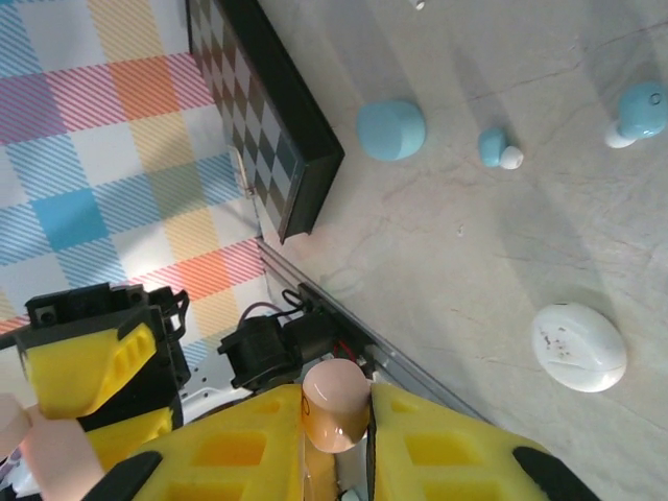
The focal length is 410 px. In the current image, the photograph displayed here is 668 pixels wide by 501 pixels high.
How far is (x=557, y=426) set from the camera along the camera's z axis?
26.8 centimetres

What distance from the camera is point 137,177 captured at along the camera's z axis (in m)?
0.70

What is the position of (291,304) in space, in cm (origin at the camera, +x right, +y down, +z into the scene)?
(-6.4, 8.9, 70.3)

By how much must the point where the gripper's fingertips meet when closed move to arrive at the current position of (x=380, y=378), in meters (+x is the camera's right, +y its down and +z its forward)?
(0.061, 0.119, 0.408)

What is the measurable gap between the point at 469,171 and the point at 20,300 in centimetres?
73.4

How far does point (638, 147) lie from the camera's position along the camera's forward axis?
174 mm

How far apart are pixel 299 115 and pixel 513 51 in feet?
0.77

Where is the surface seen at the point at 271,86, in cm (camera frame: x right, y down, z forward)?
(-5.8, -16.7, 41.2)

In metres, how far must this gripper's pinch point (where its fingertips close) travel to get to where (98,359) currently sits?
0.12

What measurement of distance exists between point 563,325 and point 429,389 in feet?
0.70

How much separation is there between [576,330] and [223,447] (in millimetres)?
206

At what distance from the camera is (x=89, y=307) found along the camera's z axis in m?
0.23

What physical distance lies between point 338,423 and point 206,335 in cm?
81.2

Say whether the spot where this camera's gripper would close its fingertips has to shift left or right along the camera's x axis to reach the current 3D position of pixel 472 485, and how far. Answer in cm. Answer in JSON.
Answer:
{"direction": "right", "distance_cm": 1.9}

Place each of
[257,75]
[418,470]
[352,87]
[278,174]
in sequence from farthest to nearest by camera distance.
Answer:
[278,174], [257,75], [352,87], [418,470]

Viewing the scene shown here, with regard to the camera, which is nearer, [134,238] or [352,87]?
[352,87]

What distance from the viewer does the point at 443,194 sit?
0.963ft

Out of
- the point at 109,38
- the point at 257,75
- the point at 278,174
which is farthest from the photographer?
the point at 109,38

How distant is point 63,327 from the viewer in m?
0.19

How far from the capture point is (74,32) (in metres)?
0.60

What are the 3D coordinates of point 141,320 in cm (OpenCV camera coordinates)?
(-9.3, 3.4, 20.3)

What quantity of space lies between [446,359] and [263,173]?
0.30 metres

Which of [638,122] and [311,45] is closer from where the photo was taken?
[638,122]

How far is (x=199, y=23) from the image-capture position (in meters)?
0.54

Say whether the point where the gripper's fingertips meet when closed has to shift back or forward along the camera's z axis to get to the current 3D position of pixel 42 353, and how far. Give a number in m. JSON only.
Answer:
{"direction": "forward", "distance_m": 0.075}

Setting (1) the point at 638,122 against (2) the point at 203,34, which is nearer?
(1) the point at 638,122

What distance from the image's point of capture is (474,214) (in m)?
0.27
